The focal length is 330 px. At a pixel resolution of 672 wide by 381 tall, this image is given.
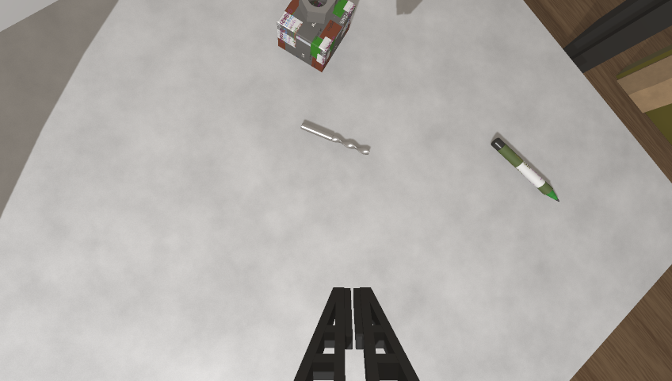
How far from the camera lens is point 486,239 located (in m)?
0.40

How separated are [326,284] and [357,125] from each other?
0.19 meters

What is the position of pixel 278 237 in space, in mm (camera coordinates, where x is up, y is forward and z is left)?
(-52, 361, 63)

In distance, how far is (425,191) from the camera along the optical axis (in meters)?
0.39

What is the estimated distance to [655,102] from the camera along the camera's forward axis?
143.9 cm

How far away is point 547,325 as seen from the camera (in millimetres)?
392

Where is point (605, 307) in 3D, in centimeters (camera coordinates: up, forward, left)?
(-14.4, 40.6, -33.3)

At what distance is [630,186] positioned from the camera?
1.420ft

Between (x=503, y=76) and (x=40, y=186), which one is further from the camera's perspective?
(x=503, y=76)

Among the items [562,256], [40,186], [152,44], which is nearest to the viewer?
[40,186]

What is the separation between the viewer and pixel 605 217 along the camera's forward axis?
1.384 feet

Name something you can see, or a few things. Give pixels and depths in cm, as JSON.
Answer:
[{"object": "nut", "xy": [316, 13], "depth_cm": 33.3}, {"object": "box", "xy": [314, 35], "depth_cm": 34.7}, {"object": "marker", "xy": [524, 168], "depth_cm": 40.1}]

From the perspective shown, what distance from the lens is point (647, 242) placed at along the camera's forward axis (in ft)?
1.40

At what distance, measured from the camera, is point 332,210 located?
14.68 inches

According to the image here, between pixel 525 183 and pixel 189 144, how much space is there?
0.40 metres

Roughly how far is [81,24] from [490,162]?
19.45 inches

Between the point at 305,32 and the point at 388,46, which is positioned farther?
the point at 388,46

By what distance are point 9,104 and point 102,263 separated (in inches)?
7.54
